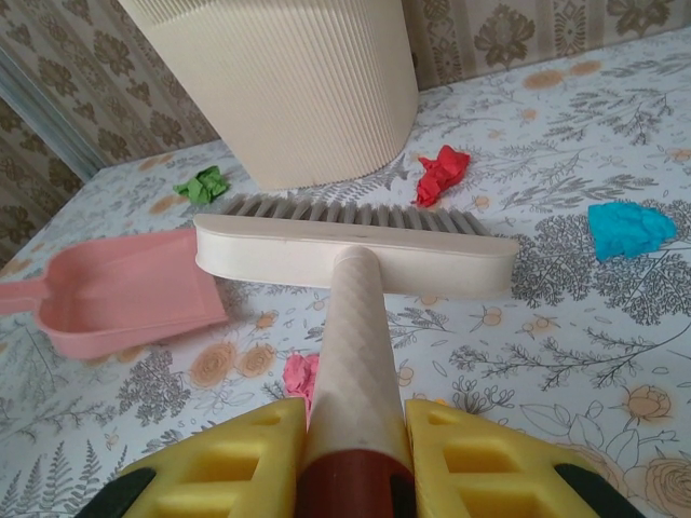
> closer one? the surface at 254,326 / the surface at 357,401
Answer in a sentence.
The surface at 357,401 is the nearer one.
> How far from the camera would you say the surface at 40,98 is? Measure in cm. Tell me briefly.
About 74.8 cm from the camera.
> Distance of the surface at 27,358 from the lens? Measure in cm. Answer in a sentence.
I'd estimate 44.4 cm.
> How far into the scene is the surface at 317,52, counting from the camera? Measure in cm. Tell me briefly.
Maybe 34.9 cm.
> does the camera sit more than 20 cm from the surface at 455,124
yes
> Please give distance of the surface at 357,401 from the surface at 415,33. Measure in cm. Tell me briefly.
54.5 cm or so.
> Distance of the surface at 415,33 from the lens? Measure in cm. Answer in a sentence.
The surface at 415,33 sits about 52.7 cm away.
